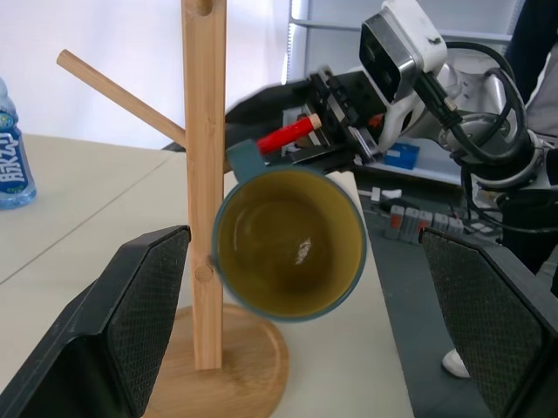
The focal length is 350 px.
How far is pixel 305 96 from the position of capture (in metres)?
0.241

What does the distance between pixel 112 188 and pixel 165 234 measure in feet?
1.743

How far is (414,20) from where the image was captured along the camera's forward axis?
0.206 metres

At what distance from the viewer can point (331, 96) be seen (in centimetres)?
23.0

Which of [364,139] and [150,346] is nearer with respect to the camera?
[150,346]

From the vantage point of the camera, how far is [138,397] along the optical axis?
0.067 metres

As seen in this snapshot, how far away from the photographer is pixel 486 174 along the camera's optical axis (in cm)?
31.4

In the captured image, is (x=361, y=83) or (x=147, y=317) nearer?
(x=147, y=317)

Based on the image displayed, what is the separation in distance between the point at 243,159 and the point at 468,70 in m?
0.229

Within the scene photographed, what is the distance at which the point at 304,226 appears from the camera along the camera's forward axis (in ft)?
0.701

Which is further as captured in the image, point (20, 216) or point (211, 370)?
point (20, 216)

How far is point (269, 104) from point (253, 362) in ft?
0.652

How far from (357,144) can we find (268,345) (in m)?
0.181

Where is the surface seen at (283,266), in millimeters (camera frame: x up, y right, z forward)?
(-35, 3, 214)

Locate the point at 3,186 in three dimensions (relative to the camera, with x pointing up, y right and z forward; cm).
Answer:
(3.1, -36.3, 44.7)

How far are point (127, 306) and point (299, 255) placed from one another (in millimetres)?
157

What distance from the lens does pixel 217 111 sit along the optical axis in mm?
183

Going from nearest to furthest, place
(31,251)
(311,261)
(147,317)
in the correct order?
(147,317), (311,261), (31,251)

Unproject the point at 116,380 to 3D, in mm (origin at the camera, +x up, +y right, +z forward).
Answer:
(-31, -29, 61)

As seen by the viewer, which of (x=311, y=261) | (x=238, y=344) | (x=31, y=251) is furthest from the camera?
(x=31, y=251)

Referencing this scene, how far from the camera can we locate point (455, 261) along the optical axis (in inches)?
3.31

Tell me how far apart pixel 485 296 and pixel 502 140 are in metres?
0.270

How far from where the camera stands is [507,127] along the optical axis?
286mm
